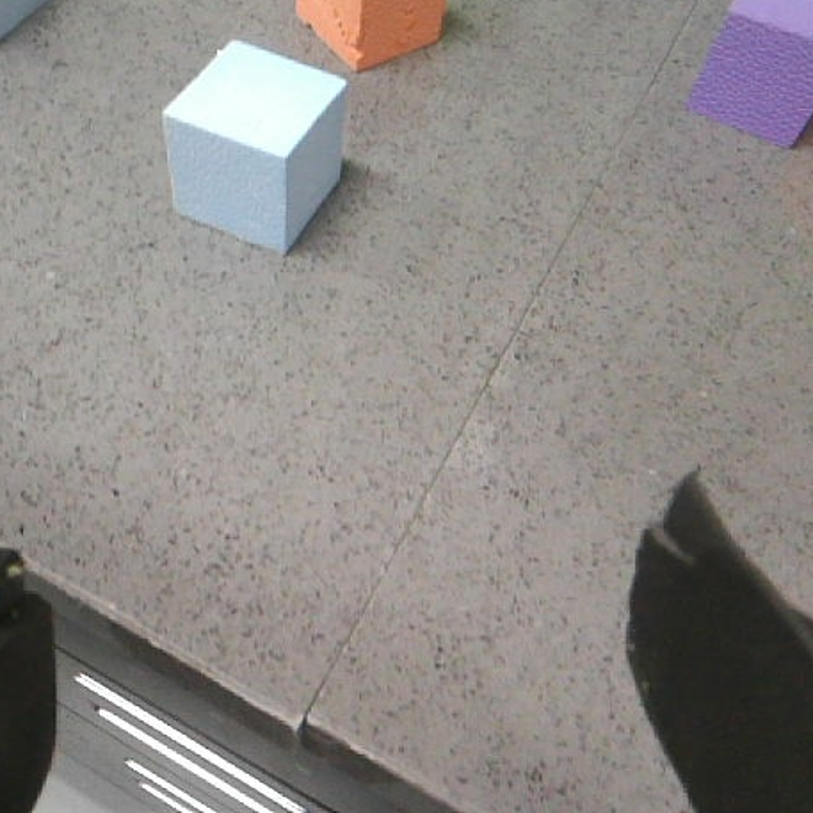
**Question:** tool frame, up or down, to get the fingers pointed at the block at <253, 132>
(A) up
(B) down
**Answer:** (A) up

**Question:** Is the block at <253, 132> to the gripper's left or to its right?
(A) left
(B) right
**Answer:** (A) left

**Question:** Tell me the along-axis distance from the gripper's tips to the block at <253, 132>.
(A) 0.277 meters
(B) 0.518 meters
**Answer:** (A) 0.277 meters

